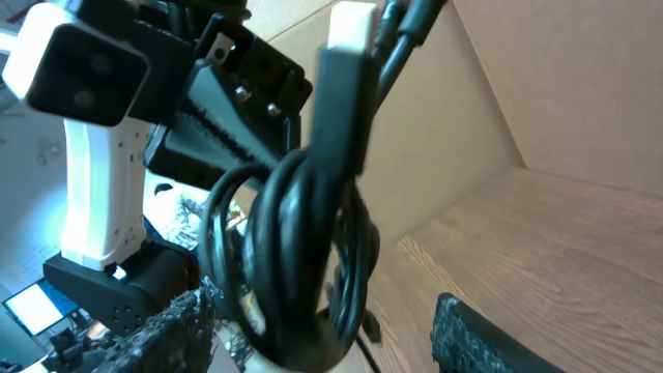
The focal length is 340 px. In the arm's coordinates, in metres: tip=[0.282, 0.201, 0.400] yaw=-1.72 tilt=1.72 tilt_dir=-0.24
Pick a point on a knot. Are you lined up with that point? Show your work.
Knot: pixel (301, 238)
Where the gripper would land if it went straight down: (328, 308)
Error right in the picture ≈ 0.006 m, ignoring height (the point only appears left of the landing spot because of the viewpoint)
Error up in the picture ≈ -0.003 m
Picture right, in the arm's axes = (cos(yaw), sin(yaw)) = (cos(-1.72), sin(-1.72)) = (-0.149, -0.989)
Picture up, in the arm's axes = (-sin(yaw), cos(yaw)) = (0.989, -0.149)
Move = error right * picture right + error up * picture up = 0.006 * (-0.149, -0.989) + (-0.003) * (0.989, -0.149) = (-0.004, -0.005) m
Target = tip + move = (0.282, 0.201) + (-0.004, -0.005) = (0.278, 0.196) m
Length of the move = sqrt((-0.004)^2 + (-0.005)^2) = 0.006 m
Lined up (within 0.02 m)? 0.006 < 0.02, so yes
